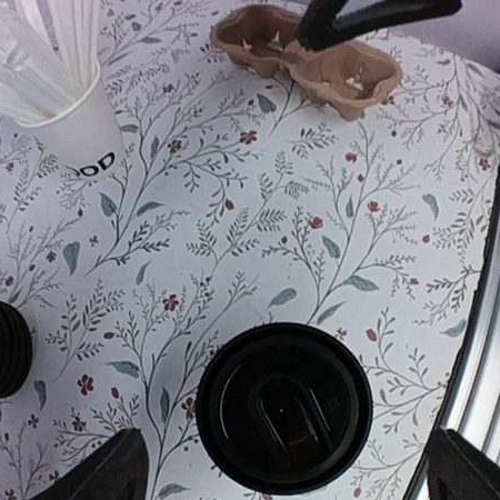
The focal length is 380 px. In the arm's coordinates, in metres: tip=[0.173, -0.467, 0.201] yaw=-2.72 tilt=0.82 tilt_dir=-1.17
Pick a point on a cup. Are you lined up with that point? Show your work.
Cup: at (285, 402)
Spot straight below the gripper: (284, 432)
Offset right in the image ≈ 0.001 m
Offset up in the image ≈ 0.014 m
Image right, in the arm's axes = (cos(yaw), sin(yaw)) = (cos(-2.72), sin(-2.72)) = (-0.912, -0.409)
Image up, in the arm's axes = (-sin(yaw), cos(yaw)) = (0.409, -0.912)
Move = offset right × image right + offset up × image up = 0.001 × (-0.912, -0.409) + 0.014 × (0.409, -0.912) = (0.005, -0.013) m
Target = tip + move = (0.173, -0.467) + (0.005, -0.013) = (0.178, -0.480) m
Distance to move = √(0.005² + (-0.013)²) = 0.014 m
Lined up (within 0.02 m)? 0.014 < 0.02, so yes
